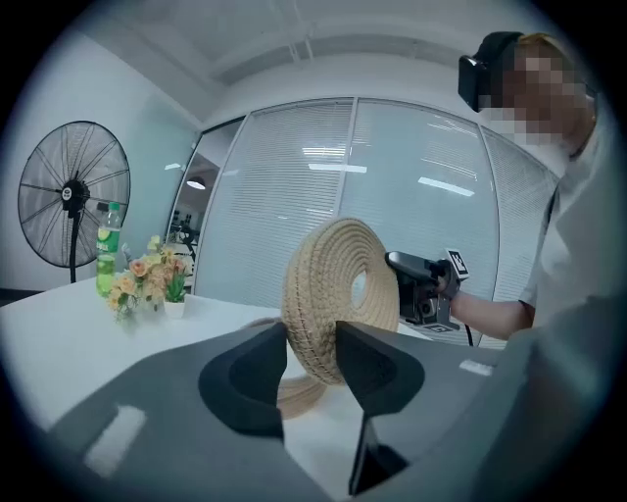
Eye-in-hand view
The spot at pixel (434, 294) — depth? (in millimeters) Roughly is fine.
Answer: 206
how much further back is the spot at pixel (213, 133) compared to the spot at pixel (265, 176)
(in millimeters) Roughly is fine.
Answer: 432
What's the z-distance of the spot at pixel (425, 246) from the camera? (in millimeters) Roughly is fine.
Answer: 701
depth of the spot at pixel (207, 208)
(in millimeters) Roughly is fine.
Answer: 1164
Camera distance of the spot at pixel (228, 285)? (in millimeters) Roughly is fine.
Answer: 1021
If I'm looking through this camera, how far away is the spot at pixel (266, 299)? (in millimeters) Roughly is fine.
Answer: 921
Report the point-to-point distance between the spot at pixel (213, 133) and the spot at pixel (434, 294). (in millimeters) Roughly is fine.
Answer: 2594
What's the straight distance from the spot at pixel (207, 208) over to the spot at pixel (266, 299)? (in millimeters) Roughly is fine.
Answer: 1006
